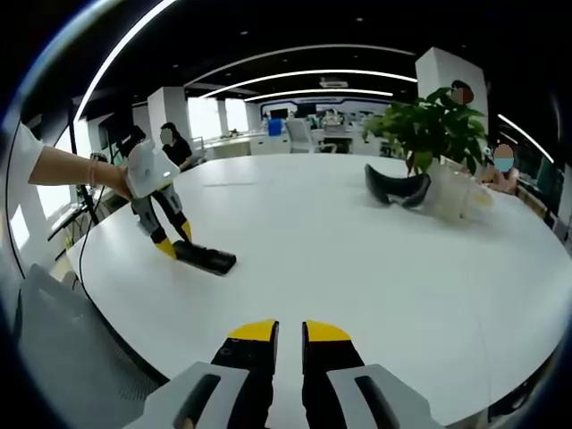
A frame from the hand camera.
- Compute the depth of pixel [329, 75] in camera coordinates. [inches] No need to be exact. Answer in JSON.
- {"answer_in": 158}
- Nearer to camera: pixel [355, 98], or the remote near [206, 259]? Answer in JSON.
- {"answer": "remote near [206, 259]"}
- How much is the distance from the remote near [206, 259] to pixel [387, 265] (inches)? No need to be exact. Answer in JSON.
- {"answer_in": 11}
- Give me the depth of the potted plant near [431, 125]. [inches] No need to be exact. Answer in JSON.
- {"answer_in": 11}
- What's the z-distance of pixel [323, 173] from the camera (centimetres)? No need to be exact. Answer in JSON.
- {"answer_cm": 66}
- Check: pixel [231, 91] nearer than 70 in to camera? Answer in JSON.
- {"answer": false}
